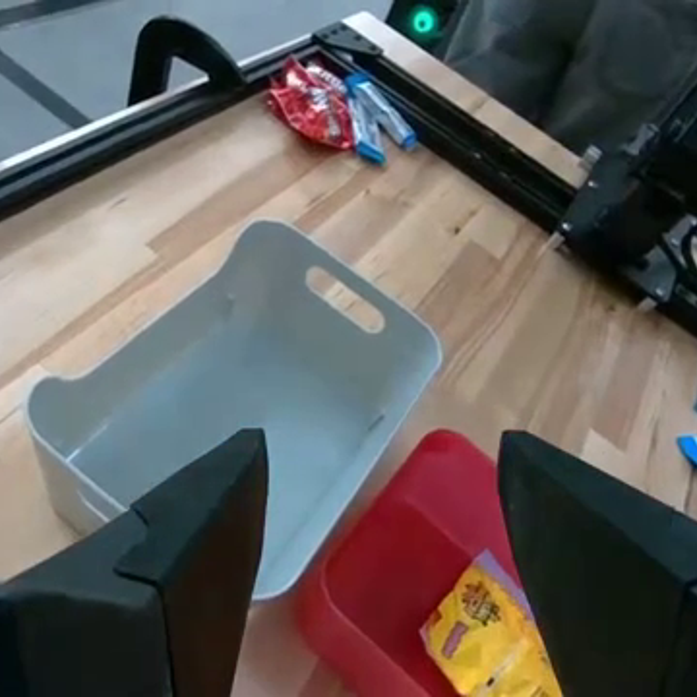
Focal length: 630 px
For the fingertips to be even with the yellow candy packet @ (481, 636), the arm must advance seven inches.
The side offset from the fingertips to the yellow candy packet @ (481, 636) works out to three inches right.
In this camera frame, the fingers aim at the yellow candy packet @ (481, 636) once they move down.
